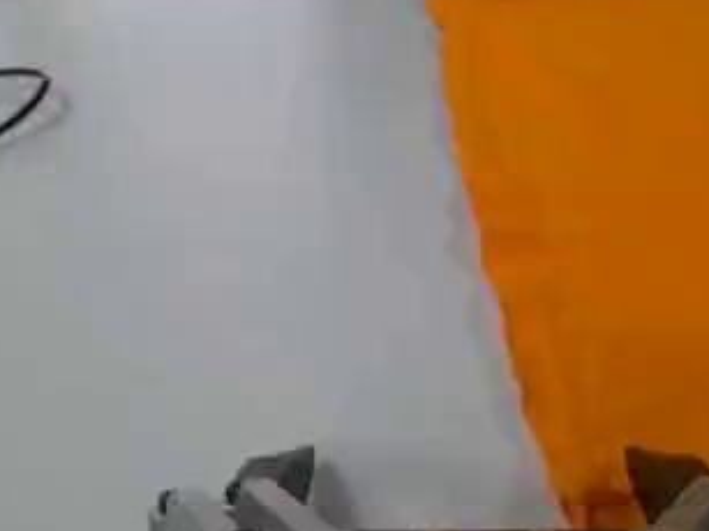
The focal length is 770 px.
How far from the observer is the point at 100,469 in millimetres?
237

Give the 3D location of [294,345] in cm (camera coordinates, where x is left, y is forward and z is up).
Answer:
(2.1, 27.4, -2.8)

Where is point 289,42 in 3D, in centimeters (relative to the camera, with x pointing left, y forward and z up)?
(4.0, 49.4, 14.2)

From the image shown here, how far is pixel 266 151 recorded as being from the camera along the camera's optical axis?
1.263 feet

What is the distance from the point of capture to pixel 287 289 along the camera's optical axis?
29.9cm

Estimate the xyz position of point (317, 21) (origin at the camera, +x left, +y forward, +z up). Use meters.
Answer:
(0.024, 0.521, 0.164)

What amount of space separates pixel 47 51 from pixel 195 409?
0.333m

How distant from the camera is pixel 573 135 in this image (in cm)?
38.0

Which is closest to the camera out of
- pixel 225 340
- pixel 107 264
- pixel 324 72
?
pixel 225 340

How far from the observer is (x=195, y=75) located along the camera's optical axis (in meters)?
0.461

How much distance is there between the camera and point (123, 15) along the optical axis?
54.5 cm

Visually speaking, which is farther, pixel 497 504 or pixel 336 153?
pixel 336 153

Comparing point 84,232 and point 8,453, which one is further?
point 84,232

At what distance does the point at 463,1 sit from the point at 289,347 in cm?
35.5

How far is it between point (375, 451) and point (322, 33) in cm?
34.4

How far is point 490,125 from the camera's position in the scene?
15.48 inches

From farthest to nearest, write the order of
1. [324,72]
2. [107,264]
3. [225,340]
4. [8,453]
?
[324,72] > [107,264] > [225,340] > [8,453]

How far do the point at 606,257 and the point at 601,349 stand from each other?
0.055 metres

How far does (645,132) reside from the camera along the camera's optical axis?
14.92 inches

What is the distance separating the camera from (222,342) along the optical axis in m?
0.278

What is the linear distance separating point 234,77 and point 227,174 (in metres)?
0.109

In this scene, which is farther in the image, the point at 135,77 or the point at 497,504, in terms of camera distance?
the point at 135,77
